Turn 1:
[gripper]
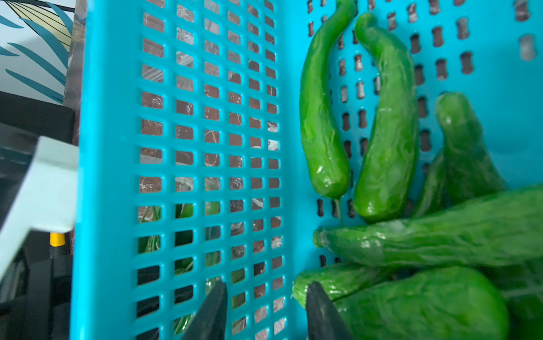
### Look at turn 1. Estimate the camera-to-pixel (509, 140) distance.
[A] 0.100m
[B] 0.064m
A

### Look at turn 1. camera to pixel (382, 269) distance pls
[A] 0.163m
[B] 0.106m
B

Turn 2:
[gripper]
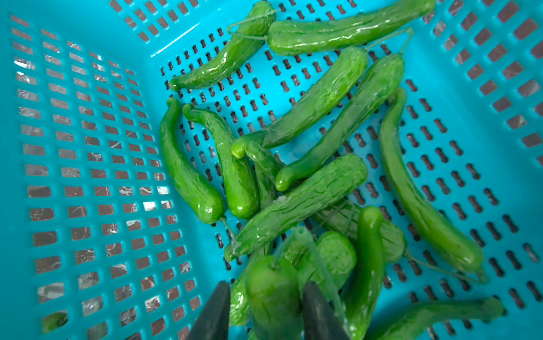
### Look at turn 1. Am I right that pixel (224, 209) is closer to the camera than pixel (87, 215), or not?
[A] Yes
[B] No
B

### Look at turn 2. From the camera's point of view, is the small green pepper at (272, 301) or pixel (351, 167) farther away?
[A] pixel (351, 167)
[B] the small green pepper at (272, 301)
A

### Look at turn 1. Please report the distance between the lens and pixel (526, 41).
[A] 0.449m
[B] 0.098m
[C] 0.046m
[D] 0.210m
B

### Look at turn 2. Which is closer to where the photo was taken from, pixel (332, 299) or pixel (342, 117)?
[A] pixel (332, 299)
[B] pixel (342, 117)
A

